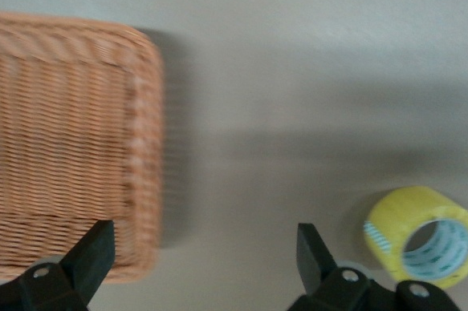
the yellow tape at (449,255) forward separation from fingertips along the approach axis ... 19.3 centimeters
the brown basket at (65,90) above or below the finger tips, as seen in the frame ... Above
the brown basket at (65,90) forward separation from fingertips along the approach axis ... 15.4 centimeters
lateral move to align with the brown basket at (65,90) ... Left by 15.1 centimeters
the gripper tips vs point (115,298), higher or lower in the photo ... Higher
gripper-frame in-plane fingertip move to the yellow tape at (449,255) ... Right by 27.5 centimeters, then down by 11.3 centimeters
